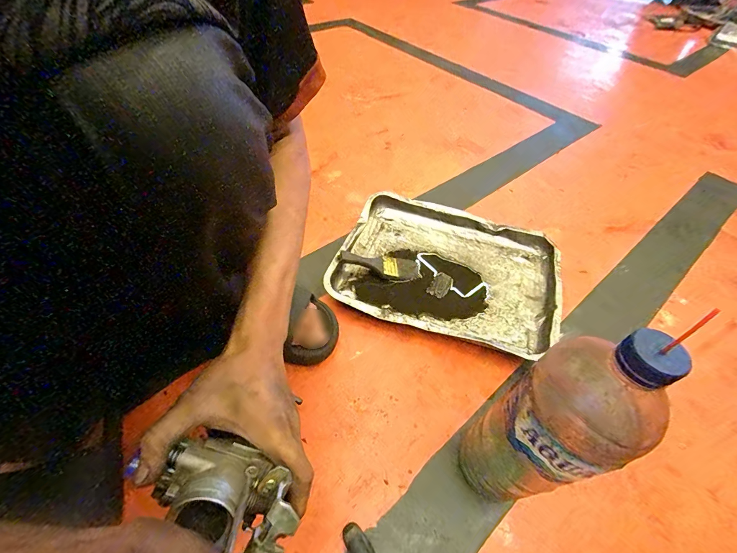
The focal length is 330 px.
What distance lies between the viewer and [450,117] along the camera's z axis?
3.429 feet

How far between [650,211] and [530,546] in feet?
2.437

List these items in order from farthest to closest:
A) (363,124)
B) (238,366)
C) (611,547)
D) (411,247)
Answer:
(363,124), (411,247), (611,547), (238,366)

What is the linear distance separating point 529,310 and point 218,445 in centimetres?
51.4

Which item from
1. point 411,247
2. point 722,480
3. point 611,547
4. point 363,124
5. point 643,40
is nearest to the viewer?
point 611,547

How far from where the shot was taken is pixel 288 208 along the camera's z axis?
336 millimetres

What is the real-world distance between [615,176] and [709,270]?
13.01 inches

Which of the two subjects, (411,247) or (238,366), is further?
(411,247)

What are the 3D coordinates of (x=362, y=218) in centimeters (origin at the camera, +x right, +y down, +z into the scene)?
(-1.2, -11.8, 68.3)

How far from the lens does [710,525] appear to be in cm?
40.2

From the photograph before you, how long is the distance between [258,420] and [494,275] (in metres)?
0.517

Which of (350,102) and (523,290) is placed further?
(350,102)

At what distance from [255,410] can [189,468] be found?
0.053 meters

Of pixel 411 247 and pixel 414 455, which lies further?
pixel 411 247

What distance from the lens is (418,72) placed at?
49.05 inches

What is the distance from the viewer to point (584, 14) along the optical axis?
76.64 inches

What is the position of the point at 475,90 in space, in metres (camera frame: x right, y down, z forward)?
(0.364, -0.632, 1.134)

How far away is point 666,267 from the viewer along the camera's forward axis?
678mm

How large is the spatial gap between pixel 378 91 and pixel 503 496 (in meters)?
1.154

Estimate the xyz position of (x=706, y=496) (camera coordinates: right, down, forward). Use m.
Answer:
(0.428, 0.278, 0.423)

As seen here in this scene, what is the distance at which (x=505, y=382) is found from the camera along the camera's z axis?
0.501 meters

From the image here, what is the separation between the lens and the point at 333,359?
20.41 inches

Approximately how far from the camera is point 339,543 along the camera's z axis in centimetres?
37.8
